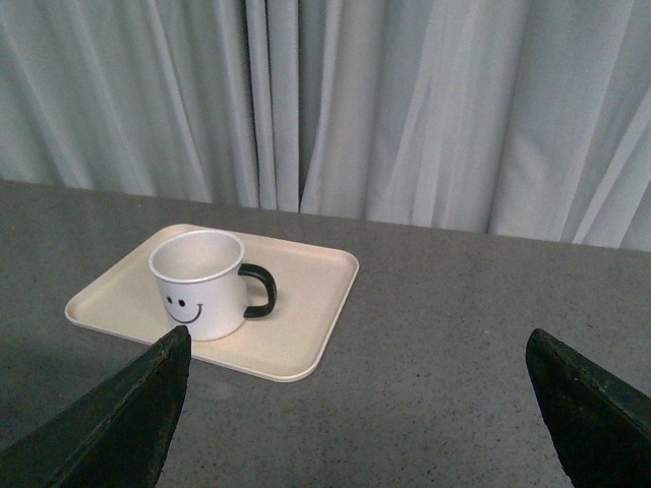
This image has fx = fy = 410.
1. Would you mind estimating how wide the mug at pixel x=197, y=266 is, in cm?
That'd be about 9.6 centimetres.
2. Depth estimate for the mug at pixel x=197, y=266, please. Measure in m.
It's about 0.454 metres away.
